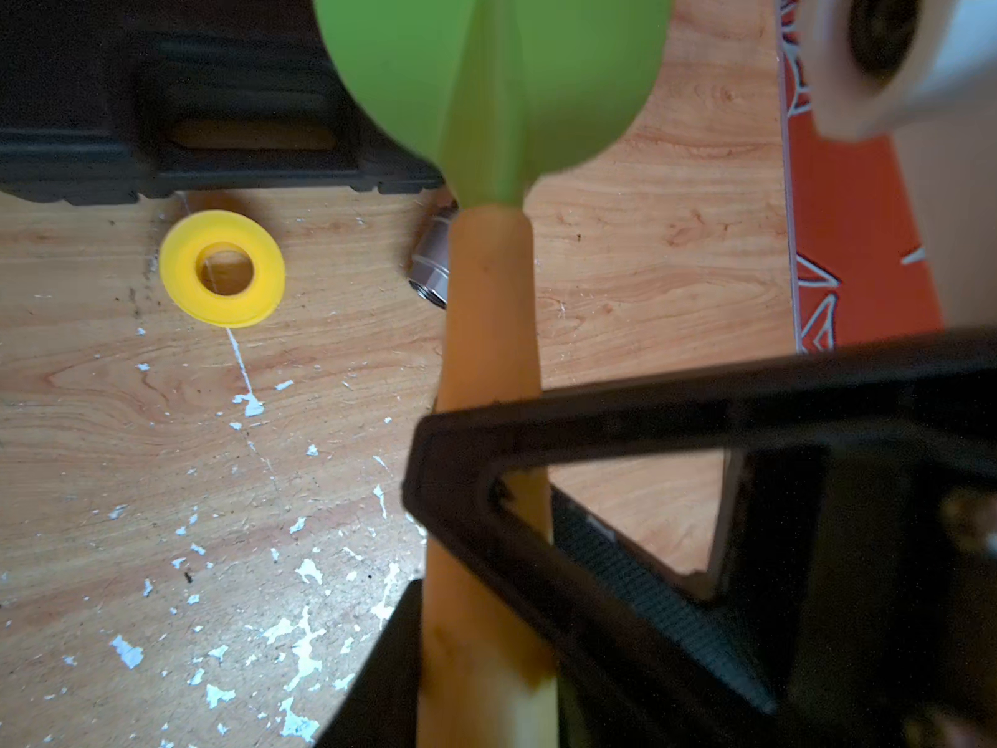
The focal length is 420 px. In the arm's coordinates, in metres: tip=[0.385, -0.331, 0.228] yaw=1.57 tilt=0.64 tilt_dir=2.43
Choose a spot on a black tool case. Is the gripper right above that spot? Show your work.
Black tool case: pixel (73, 97)
Where the gripper would land: (483, 599)
Error right in the image ≈ -0.116 m
Error up in the image ≈ 0.150 m
Image right, in the arm's axes = (cos(yaw), sin(yaw)) = (cos(1.57), sin(1.57)) = (0.001, 1.000)
Image up, in the arm's axes = (-sin(yaw), cos(yaw)) = (-1.000, 0.001)
Move = error right × image right + error up × image up = -0.116 × (0.001, 1.000) + 0.150 × (-1.000, 0.001) = (-0.150, -0.116) m
New position = tip + move = (0.385, -0.331) + (-0.150, -0.116) = (0.235, -0.447) m
Distance to move = √((-0.150)² + (-0.116)²) = 0.190 m
Lined up (within 0.02 m)? 0.190 ≥ 0.02, so no
